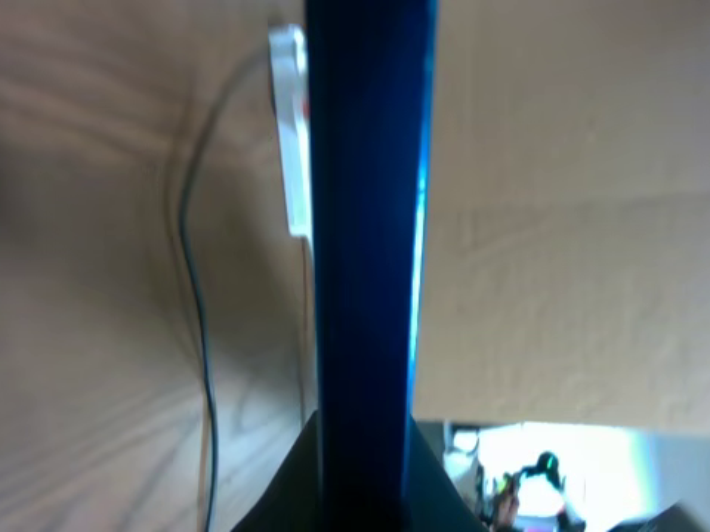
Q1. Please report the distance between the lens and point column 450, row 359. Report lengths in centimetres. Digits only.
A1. 93.2

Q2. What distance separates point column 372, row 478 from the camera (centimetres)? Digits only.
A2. 6.0

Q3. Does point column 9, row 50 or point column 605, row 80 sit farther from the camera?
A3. point column 605, row 80

